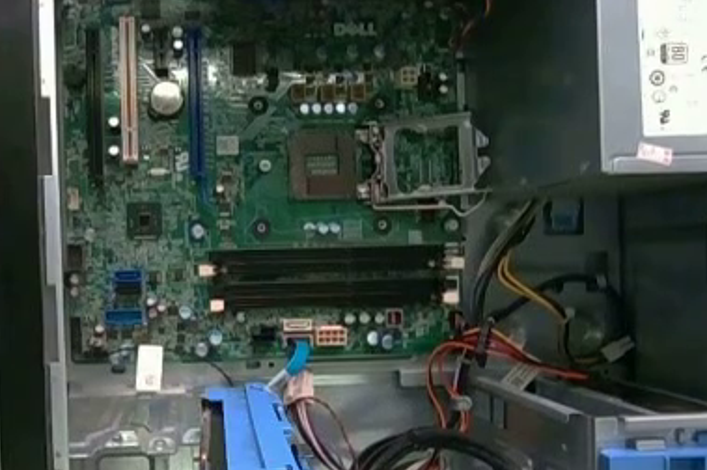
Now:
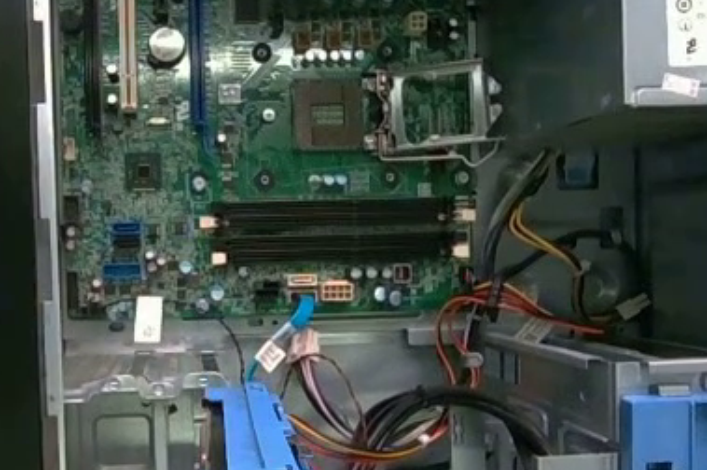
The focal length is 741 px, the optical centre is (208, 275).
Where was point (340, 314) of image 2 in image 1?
[334, 356]
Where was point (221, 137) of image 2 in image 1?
[219, 187]
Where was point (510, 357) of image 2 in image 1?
[498, 401]
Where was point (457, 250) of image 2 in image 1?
[447, 297]
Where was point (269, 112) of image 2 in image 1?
[265, 163]
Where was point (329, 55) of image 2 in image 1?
[323, 107]
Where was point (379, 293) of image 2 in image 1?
[372, 338]
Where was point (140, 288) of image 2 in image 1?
[142, 332]
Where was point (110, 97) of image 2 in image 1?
[112, 149]
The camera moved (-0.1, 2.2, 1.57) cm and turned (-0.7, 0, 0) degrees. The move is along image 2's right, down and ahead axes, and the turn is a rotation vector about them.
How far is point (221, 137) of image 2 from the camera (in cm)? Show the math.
Same point in image 1: (219, 187)
Lens distortion: small
With the camera's turn undone = (219, 187) rotated by (0.7, 0, 0) degrees = (219, 178)
Parallax in y = 178 - 137 = 41 px
Pixels from centre = 178 - 275 = -97 px
Depth = (focal length * move down - pixels from centre * move ahead) / parallax = (741 * 2.2 - (-97) * 1.57) / 41 = (1630.2 - (-152.29)) / 41 = 1782.49 / 41 = 43.5 cm
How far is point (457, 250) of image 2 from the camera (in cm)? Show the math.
Same point in image 1: (447, 297)
Lens distortion: small
With the camera's turn undone = (447, 297) rotated by (0.7, 0, 0) degrees = (447, 288)
Parallax in y = 288 - 250 = 38 px
Pixels from centre = 288 - 275 = 13 px
Depth = (focal length * move down - pixels from centre * move ahead) / parallax = (741 * 2.2 - 13 * 1.57) / 38 = (1630.2 - 20.41) / 38 = 1609.79 / 38 = 42.4 cm
